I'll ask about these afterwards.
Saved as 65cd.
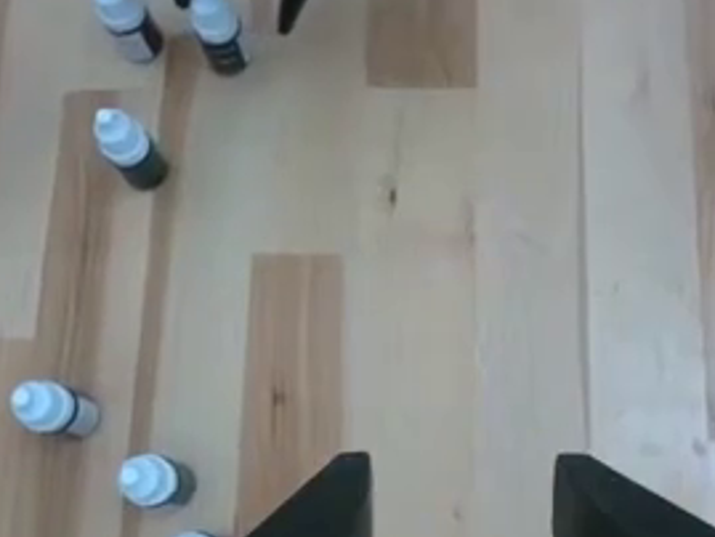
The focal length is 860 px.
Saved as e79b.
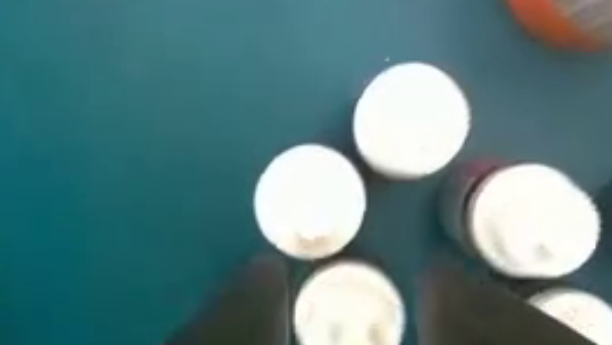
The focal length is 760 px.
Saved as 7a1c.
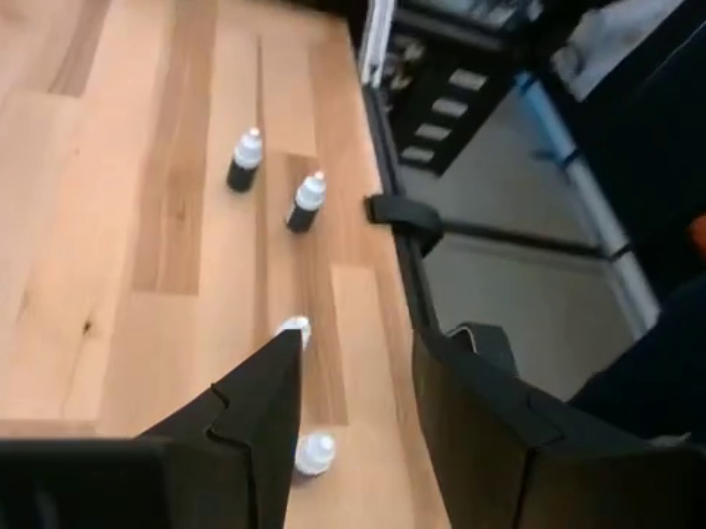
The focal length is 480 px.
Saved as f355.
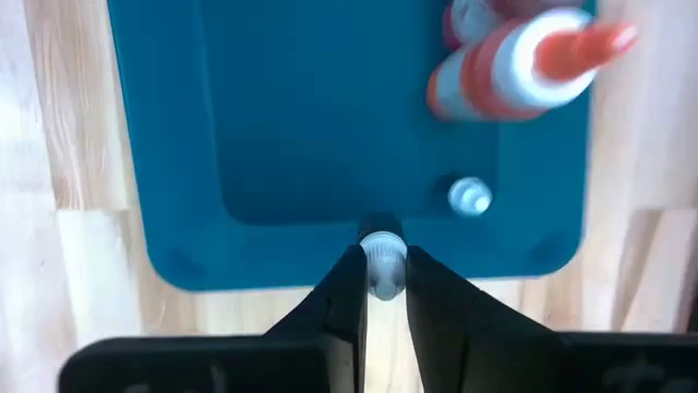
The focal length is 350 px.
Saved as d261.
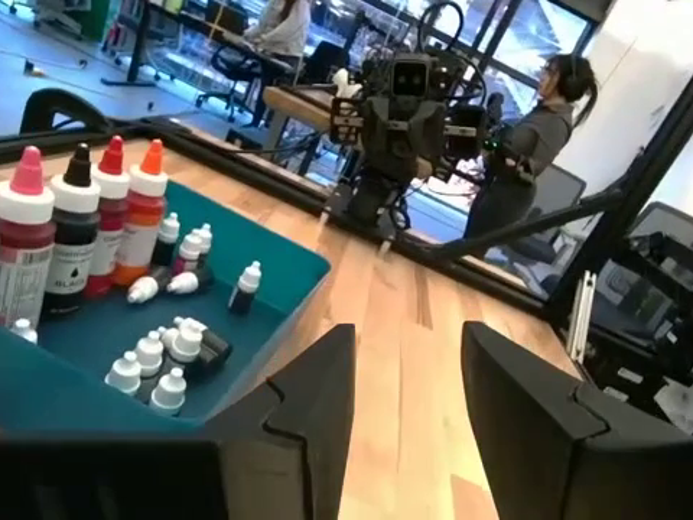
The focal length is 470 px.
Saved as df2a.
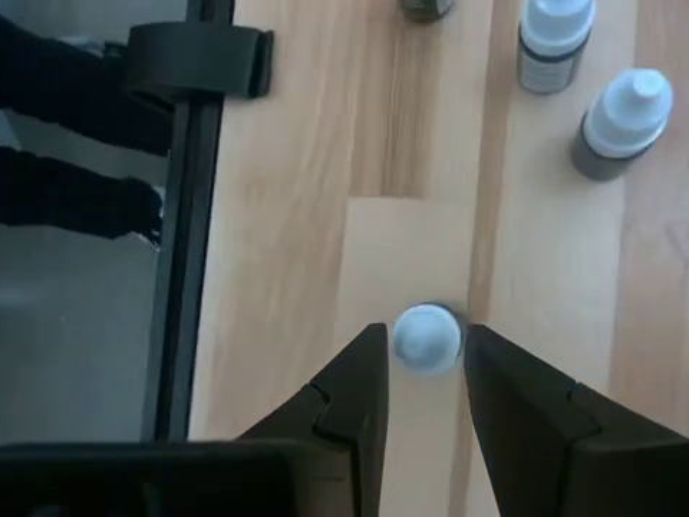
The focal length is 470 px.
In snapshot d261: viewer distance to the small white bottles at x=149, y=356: 28 cm
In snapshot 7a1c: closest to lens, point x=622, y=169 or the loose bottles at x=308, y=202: The loose bottles at x=308, y=202
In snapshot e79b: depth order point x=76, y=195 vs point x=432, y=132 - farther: Point x=76, y=195
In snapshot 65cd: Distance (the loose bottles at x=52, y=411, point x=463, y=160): 19 cm
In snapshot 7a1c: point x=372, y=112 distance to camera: 45 cm
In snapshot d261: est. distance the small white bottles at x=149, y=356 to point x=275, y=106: 222 cm
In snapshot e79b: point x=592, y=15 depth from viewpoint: 13 cm
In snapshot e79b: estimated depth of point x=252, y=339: 8 cm
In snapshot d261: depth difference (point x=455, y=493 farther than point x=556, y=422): 28 cm
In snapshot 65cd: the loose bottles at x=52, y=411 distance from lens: 30 cm
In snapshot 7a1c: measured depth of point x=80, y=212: 28 cm
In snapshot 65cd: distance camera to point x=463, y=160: 36 cm
